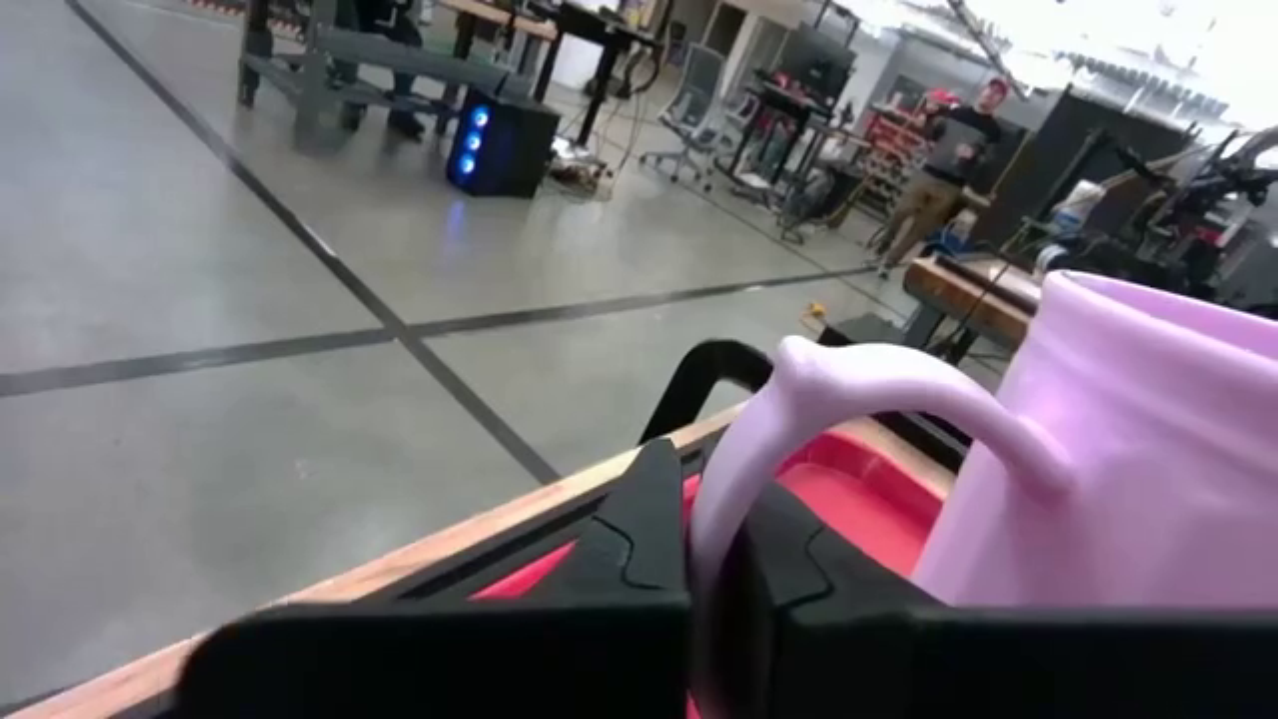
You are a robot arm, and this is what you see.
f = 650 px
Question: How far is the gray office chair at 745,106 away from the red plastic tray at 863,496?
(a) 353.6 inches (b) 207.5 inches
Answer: b

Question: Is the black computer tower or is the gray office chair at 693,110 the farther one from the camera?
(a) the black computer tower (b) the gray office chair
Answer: b

